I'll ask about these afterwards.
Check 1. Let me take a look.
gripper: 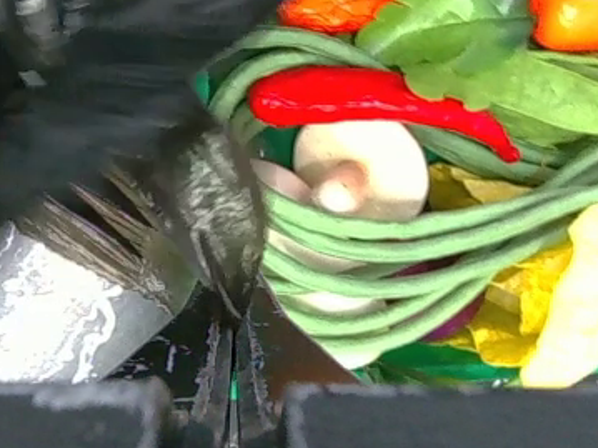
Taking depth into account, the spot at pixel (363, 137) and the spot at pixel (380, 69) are 4 cm apart.
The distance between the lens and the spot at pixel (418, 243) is 34 cm.
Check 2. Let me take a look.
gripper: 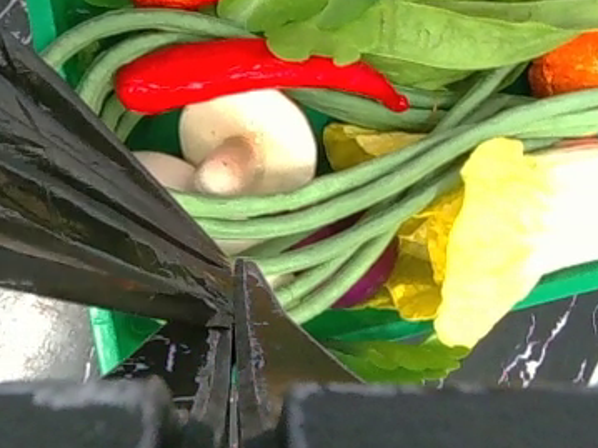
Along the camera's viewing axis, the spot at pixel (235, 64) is 32 cm out.
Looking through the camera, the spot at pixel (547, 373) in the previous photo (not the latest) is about 35 cm away.
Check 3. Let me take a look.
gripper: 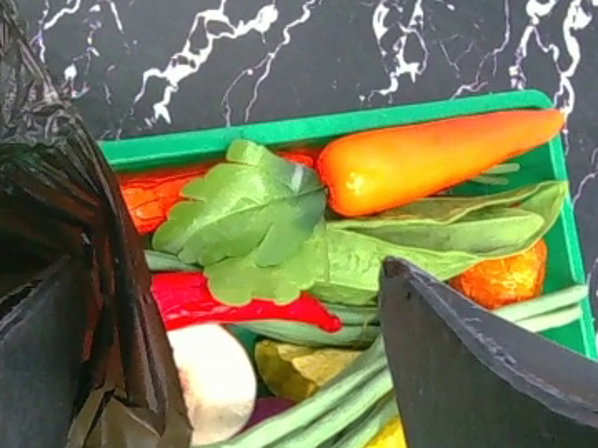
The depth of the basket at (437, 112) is 39 cm.
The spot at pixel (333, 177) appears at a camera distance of 35 cm.
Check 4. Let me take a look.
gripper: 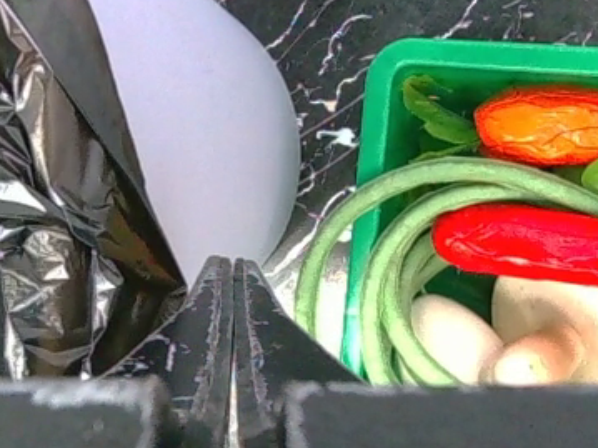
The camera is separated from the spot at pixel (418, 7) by 34 cm.
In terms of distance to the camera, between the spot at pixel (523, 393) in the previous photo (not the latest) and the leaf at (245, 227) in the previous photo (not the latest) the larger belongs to the leaf at (245, 227) in the previous photo (not the latest).
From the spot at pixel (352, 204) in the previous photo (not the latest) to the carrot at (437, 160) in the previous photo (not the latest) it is 6 cm.
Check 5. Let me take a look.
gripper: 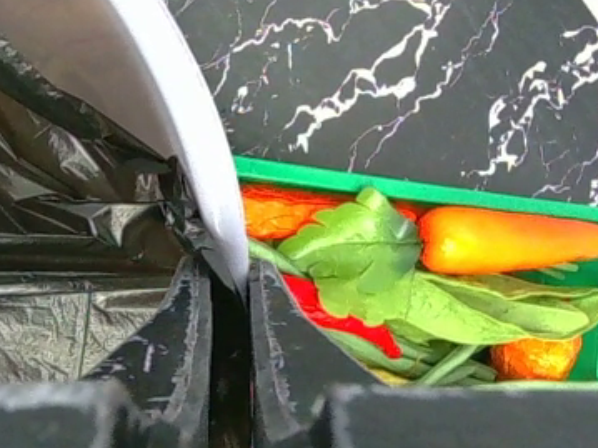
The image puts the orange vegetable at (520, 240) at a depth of 46 cm.
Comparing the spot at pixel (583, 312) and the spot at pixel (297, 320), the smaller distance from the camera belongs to the spot at pixel (297, 320).
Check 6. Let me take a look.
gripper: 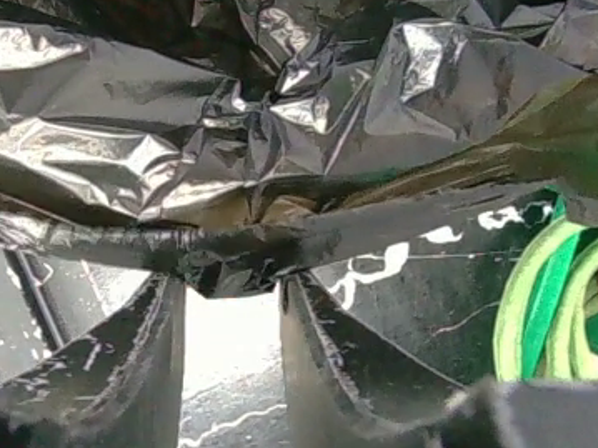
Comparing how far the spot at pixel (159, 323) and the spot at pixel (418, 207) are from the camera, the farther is the spot at pixel (418, 207).
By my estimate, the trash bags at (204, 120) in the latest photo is 12 cm from the camera.
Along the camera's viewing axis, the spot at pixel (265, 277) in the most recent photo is 13 cm out.
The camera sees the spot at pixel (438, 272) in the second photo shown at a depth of 36 cm.
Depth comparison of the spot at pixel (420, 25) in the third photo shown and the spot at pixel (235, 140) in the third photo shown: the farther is the spot at pixel (420, 25) in the third photo shown.
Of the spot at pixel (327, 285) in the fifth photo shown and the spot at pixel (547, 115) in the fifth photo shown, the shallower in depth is the spot at pixel (327, 285) in the fifth photo shown.
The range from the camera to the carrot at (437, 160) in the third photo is 37 cm.
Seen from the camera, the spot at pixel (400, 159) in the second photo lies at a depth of 33 cm.
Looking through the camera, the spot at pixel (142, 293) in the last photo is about 12 cm away.
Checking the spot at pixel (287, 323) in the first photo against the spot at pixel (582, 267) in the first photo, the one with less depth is the spot at pixel (287, 323) in the first photo.
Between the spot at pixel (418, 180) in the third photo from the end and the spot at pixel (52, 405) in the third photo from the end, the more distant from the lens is the spot at pixel (418, 180) in the third photo from the end.
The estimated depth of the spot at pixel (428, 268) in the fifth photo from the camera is 45 cm.
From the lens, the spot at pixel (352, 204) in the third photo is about 36 cm away.
